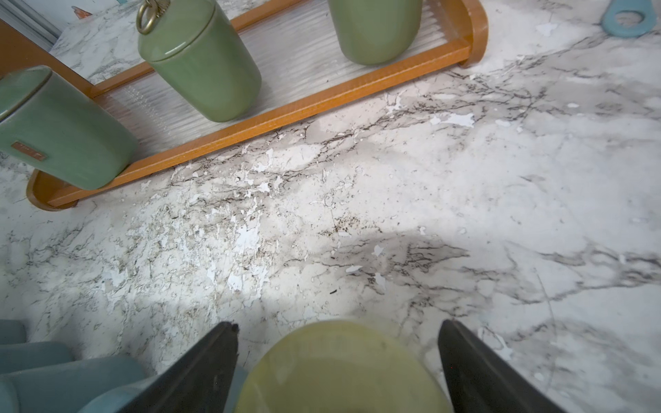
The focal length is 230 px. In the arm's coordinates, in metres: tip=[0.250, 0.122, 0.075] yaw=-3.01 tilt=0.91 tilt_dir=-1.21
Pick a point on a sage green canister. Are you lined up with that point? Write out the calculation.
Sage green canister: pixel (191, 46)
Going straight down, the gripper lands at: (361, 328)
Offset right in the image ≈ -0.105 m
Offset up in the image ≈ 0.177 m
Image right, in the arm's axes = (cos(yaw), sin(yaw)) = (cos(-3.01), sin(-3.01)) = (-0.991, -0.131)
Image up, in the arm's axes = (-sin(yaw), cos(yaw)) = (0.131, -0.991)
Move = offset right × image right + offset up × image up = -0.105 × (-0.991, -0.131) + 0.177 × (0.131, -0.991) = (0.127, -0.162) m
Goal = tip + move = (0.250, 0.122) + (0.127, -0.162) = (0.377, -0.040) m
Length of the move = √(0.127² + (-0.162)²) = 0.206 m
Lined up (within 0.02 m)? 0.206 ≥ 0.02, so no
